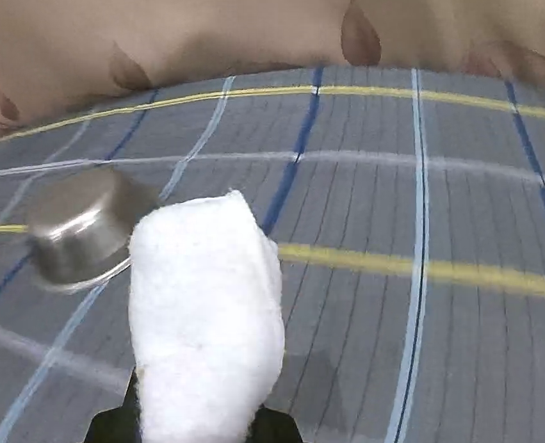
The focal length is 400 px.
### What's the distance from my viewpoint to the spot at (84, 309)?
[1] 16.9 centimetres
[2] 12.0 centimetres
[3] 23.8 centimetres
3

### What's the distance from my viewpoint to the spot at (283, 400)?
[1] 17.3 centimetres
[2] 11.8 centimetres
1

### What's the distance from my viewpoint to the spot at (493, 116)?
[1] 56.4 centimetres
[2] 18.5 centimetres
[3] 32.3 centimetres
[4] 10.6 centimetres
3

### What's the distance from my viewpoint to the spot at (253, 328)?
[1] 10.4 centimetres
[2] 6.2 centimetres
1

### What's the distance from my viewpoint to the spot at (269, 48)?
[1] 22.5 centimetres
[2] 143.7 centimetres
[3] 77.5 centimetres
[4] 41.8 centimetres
4

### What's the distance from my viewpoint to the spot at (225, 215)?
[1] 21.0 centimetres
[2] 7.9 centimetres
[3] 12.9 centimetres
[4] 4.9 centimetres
3

